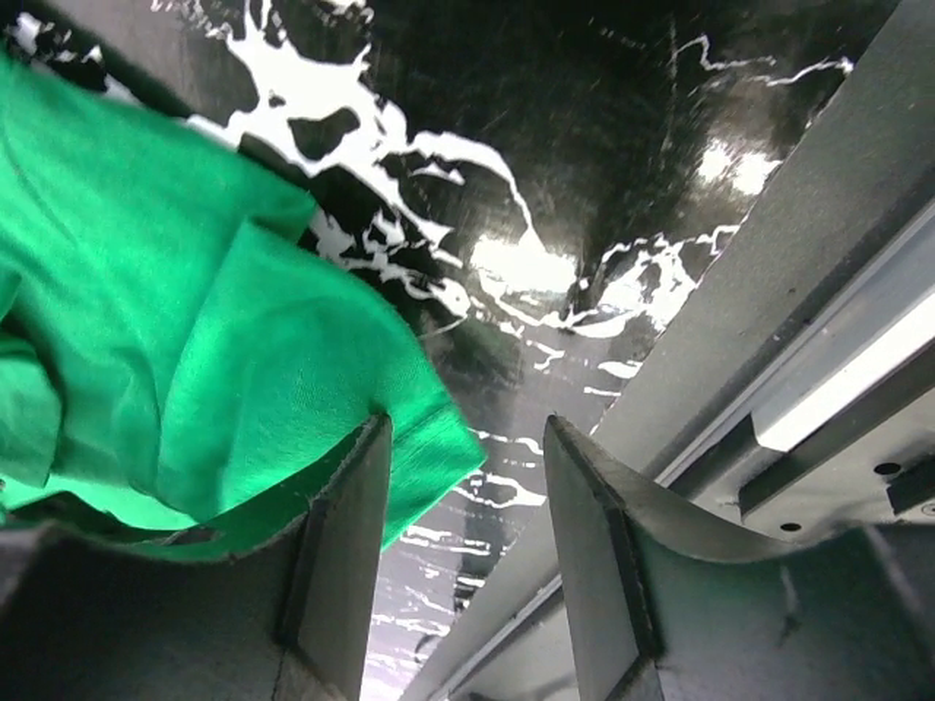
[INFO] forward distance from the fingertips along the gripper's axis to the green cloth @ [190, 358]: 2.2 centimetres
[INFO] the green cloth @ [190, 358] L-R distance from jaws: 7.8 centimetres left
